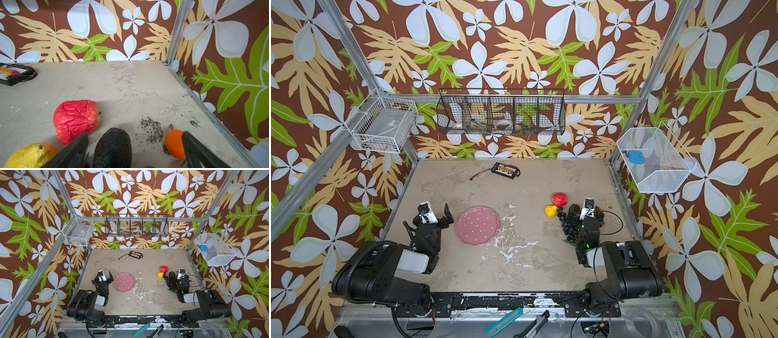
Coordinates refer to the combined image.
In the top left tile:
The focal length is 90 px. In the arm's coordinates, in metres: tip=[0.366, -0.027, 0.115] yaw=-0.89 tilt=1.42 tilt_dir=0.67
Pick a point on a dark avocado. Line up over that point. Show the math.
Dark avocado: pixel (112, 148)
Where the gripper would land: (131, 162)
Gap right in the image ≈ -0.027 m
Gap up in the image ≈ 0.009 m
Image right, in the arm's axes = (cos(yaw), sin(yaw)) = (cos(-0.89), sin(-0.89)) = (0.629, -0.777)
Image up, in the arm's axes = (-sin(yaw), cos(yaw)) = (0.777, 0.629)
Move = gap right × image right + gap up × image up = -0.027 × (0.629, -0.777) + 0.009 × (0.777, 0.629) = (-0.010, 0.027) m
Goal = tip + move = (0.366, -0.027) + (-0.010, 0.027) = (0.356, 0.000) m
Length of the move = √((-0.010)² + 0.027²) = 0.029 m
Lined up before moving (within 0.02 m)? 0.029 ≥ 0.02, so no
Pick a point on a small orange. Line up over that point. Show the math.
Small orange: pixel (174, 143)
Where the gripper would land: (131, 162)
Gap right in the image ≈ 0.074 m
Gap up in the image ≈ 0.029 m
Image right, in the arm's axes = (cos(yaw), sin(yaw)) = (cos(-0.89), sin(-0.89)) = (0.629, -0.777)
Image up, in the arm's axes = (-sin(yaw), cos(yaw)) = (0.777, 0.629)
Move = gap right × image right + gap up × image up = 0.074 × (0.629, -0.777) + 0.029 × (0.777, 0.629) = (0.069, -0.039) m
Goal = tip + move = (0.366, -0.027) + (0.069, -0.039) = (0.435, -0.066) m
Length of the move = √(0.069² + (-0.039)²) = 0.079 m
Lined up before moving (within 0.02 m)? 0.079 ≥ 0.02, so no
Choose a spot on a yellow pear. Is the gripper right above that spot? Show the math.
Yellow pear: pixel (29, 155)
Where the gripper would land: (131, 162)
Gap right in the image ≈ -0.129 m
Gap up in the image ≈ -0.001 m
Image right, in the arm's axes = (cos(yaw), sin(yaw)) = (cos(-0.89), sin(-0.89)) = (0.629, -0.777)
Image up, in the arm's axes = (-sin(yaw), cos(yaw)) = (0.777, 0.629)
Move = gap right × image right + gap up × image up = -0.129 × (0.629, -0.777) + (-0.001) × (0.777, 0.629) = (-0.082, 0.100) m
Goal = tip + move = (0.366, -0.027) + (-0.082, 0.100) = (0.284, 0.073) m
Length of the move = √((-0.082)² + 0.100²) = 0.129 m
Lined up (within 0.02 m)? 0.129 ≥ 0.02, so no
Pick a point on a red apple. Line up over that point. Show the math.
Red apple: pixel (76, 119)
Where the gripper would land: (131, 162)
Gap right in the image ≈ -0.091 m
Gap up in the image ≈ 0.044 m
Image right, in the arm's axes = (cos(yaw), sin(yaw)) = (cos(-0.89), sin(-0.89)) = (0.629, -0.777)
Image up, in the arm's axes = (-sin(yaw), cos(yaw)) = (0.777, 0.629)
Move = gap right × image right + gap up × image up = -0.091 × (0.629, -0.777) + 0.044 × (0.777, 0.629) = (-0.023, 0.098) m
Goal = tip + move = (0.366, -0.027) + (-0.023, 0.098) = (0.343, 0.071) m
Length of the move = √((-0.023)² + 0.098²) = 0.101 m
Lined up before moving (within 0.02 m)? 0.101 ≥ 0.02, so no
